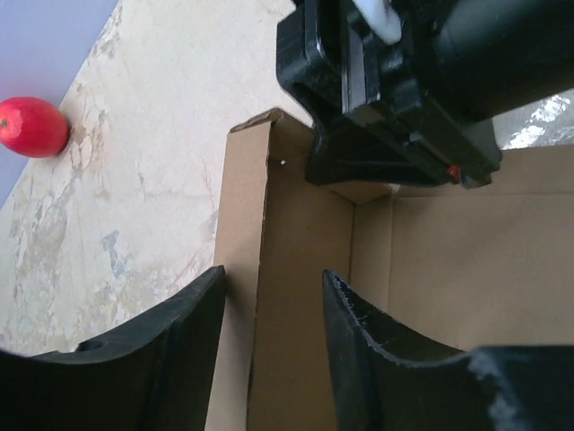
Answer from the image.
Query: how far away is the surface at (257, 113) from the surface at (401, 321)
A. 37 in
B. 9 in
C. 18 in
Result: B
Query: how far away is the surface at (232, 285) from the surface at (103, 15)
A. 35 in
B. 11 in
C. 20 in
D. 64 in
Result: C
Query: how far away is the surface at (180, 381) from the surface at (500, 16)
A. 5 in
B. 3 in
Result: A
